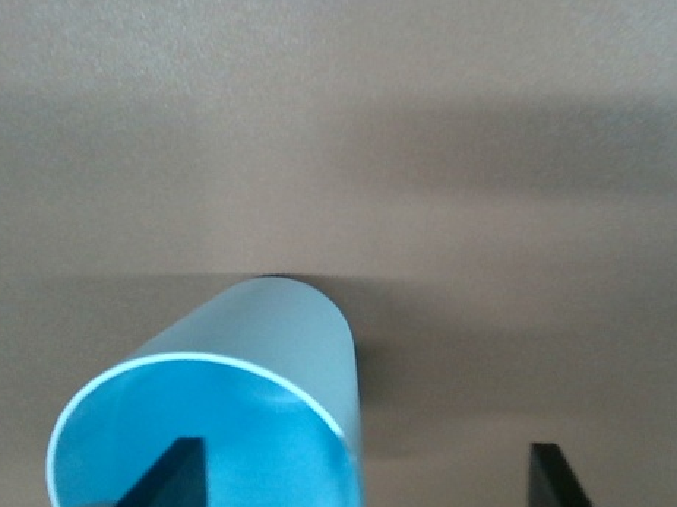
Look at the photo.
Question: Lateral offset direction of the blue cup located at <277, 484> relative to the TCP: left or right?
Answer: left

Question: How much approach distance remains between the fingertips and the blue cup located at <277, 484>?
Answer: 19 millimeters

